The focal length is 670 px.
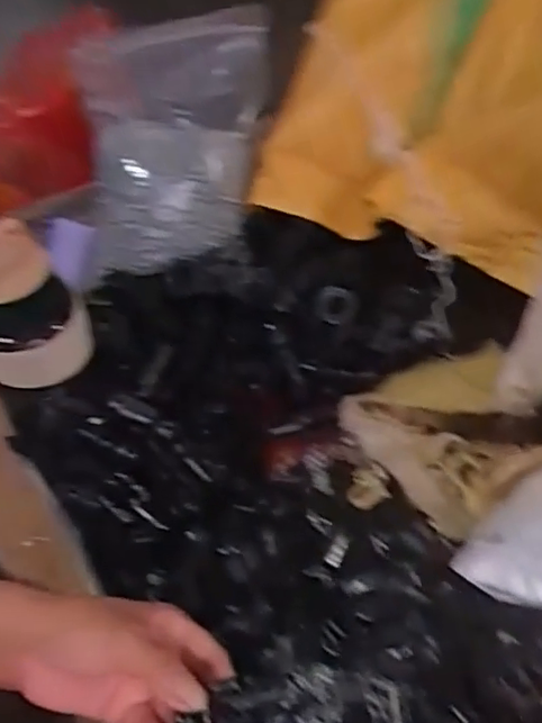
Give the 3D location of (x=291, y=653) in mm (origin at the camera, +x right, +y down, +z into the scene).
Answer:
(13, 179, 395)

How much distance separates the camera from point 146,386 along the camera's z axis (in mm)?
486

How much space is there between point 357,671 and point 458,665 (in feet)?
0.20

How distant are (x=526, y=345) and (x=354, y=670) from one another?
0.22 meters

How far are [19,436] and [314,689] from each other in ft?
0.88

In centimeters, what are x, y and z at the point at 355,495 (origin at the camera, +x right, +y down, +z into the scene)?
(6.0, 9.5, 46.0)

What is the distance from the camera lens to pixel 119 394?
484mm

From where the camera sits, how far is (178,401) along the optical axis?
48.0 centimetres

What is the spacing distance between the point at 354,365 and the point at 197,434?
0.13 m

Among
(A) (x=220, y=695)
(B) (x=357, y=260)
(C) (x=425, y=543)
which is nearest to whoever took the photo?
(A) (x=220, y=695)

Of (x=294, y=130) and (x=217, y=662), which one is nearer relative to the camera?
(x=217, y=662)

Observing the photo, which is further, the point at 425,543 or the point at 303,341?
the point at 303,341

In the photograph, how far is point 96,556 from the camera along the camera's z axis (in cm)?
44.1

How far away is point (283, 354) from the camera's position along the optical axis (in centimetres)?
49.3

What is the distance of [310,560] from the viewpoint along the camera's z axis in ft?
1.42

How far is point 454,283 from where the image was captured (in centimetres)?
49.0

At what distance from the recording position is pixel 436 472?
1.518 ft

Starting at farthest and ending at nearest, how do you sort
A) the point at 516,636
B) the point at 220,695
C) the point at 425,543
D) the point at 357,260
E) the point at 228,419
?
the point at 357,260, the point at 228,419, the point at 425,543, the point at 516,636, the point at 220,695

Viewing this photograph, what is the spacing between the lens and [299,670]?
39.0 centimetres

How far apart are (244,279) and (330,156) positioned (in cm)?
12.8

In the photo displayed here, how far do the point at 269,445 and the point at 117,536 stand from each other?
12.1 centimetres

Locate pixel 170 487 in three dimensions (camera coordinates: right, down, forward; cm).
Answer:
(-6.7, 8.6, 45.6)

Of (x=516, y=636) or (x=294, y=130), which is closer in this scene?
(x=516, y=636)
